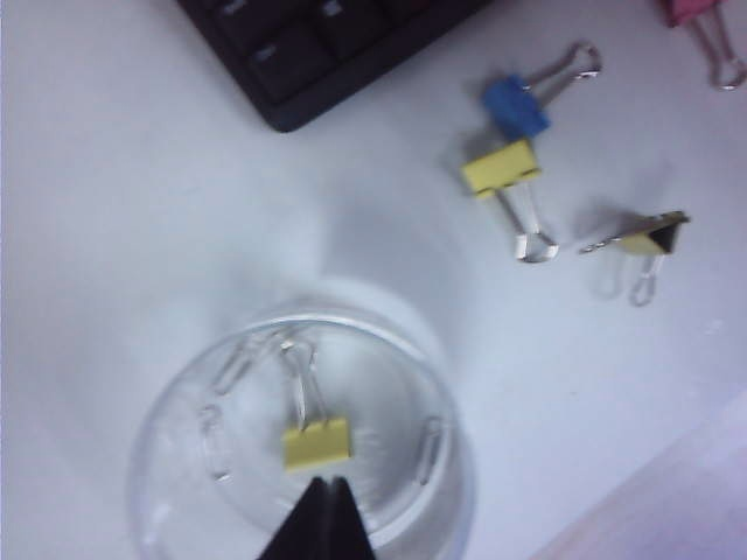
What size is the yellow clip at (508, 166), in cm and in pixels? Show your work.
Real size ~ 2.5 cm
Edges: (470, 183), (534, 155)
Apparent size = sqrt((534 - 470)**2 + (183 - 155)**2) = 70 px
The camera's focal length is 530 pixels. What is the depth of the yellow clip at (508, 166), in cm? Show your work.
Depth = focal length * real size / apparent size = 530 * 2.5 / 70 = 18.9 cm
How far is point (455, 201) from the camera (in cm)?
21.2
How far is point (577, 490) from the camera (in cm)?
22.0
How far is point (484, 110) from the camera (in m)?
0.211
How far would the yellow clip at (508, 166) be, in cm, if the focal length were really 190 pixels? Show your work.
Depth = focal length * real size / apparent size = 190 * 2.5 / 70 = 6.8 cm
